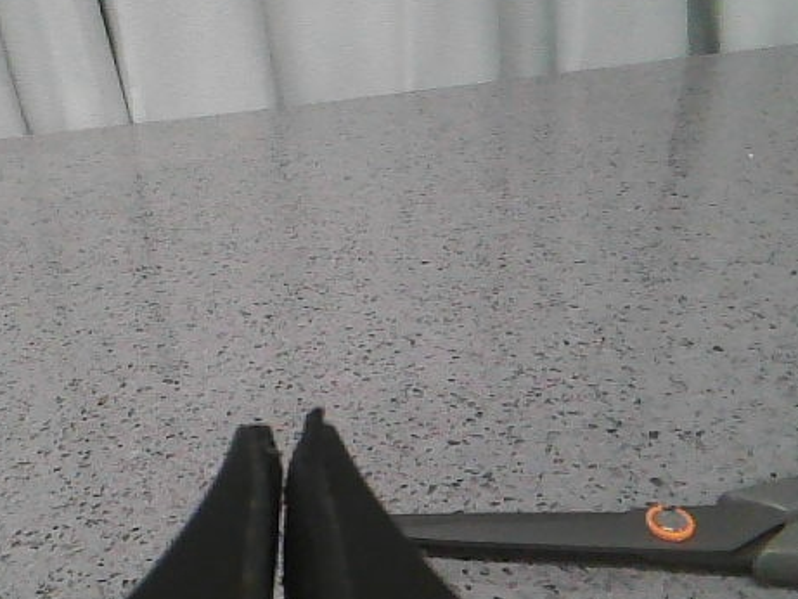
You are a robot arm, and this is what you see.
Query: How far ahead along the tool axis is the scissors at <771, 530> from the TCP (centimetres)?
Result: 6.3
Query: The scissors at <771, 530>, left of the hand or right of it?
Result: right
